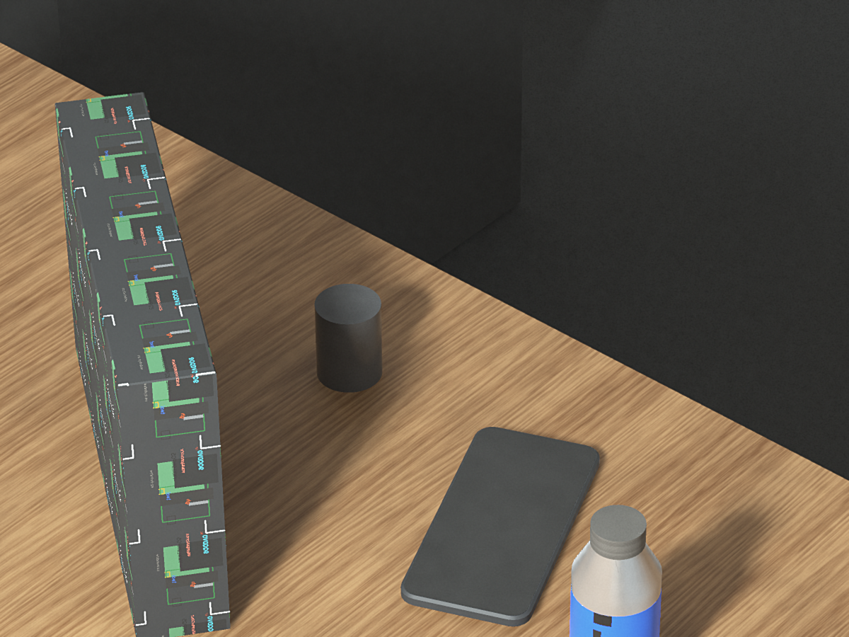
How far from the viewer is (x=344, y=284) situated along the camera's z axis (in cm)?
216.8

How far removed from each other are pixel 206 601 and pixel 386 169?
171.5cm

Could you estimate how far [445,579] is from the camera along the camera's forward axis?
2023 millimetres

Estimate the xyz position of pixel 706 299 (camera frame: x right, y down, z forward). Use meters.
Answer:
(0.298, -0.021, 3.766)

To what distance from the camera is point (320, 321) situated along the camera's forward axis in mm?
2147

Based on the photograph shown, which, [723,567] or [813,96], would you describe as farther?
[813,96]

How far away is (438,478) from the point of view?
2105 mm

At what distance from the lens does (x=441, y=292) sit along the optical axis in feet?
7.374

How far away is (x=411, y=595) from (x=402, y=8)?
64.20 inches

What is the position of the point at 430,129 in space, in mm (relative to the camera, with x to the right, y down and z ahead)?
(6, -196, 3704)

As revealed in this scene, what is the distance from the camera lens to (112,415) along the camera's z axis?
1946 millimetres

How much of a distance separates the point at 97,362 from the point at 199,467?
0.393 ft

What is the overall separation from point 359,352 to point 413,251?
1.625 metres

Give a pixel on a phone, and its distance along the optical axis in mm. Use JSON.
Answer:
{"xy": [501, 526], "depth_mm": 2058}

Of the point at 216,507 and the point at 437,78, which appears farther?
the point at 437,78

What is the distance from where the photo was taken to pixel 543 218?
3.881 m

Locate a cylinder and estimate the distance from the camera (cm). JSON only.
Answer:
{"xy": [348, 337], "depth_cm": 214.3}

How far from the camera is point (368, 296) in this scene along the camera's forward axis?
7.080 feet

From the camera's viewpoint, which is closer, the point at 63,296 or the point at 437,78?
the point at 63,296
